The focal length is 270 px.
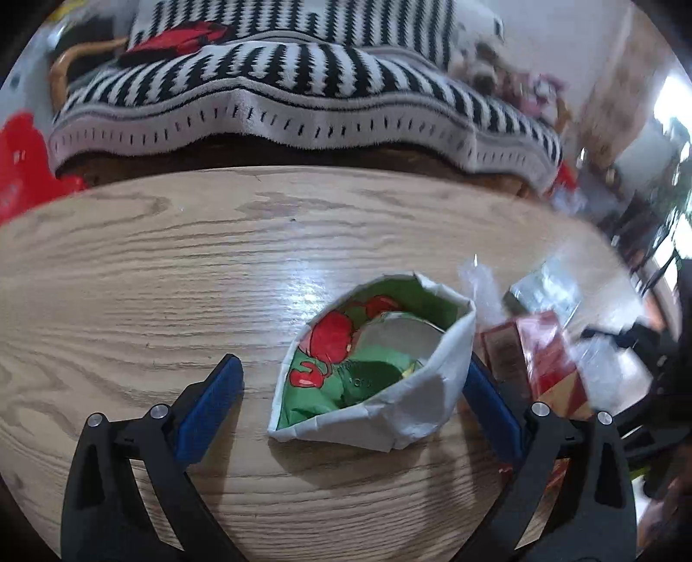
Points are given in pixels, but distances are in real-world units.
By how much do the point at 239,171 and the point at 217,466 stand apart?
0.710ft

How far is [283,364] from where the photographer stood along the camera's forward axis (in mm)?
122

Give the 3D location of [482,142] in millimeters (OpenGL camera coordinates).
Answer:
(373, 379, -591)

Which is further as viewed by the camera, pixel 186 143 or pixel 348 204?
pixel 186 143

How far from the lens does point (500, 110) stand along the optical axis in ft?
1.827

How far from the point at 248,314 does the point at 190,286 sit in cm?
4.2

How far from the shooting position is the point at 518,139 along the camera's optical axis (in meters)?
0.591

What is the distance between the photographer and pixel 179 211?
6.61 inches

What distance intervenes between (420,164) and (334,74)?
322mm

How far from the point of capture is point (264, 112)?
459mm

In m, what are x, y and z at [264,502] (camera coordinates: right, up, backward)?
(-0.038, -0.101, -0.086)

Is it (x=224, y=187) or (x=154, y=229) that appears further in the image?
(x=224, y=187)

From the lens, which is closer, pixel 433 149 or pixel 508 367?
pixel 508 367

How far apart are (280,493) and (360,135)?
0.635 m

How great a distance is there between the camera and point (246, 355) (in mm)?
126

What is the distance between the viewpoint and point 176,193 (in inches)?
7.01

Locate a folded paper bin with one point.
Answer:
[381, 368]

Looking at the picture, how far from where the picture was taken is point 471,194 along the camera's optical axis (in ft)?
0.851
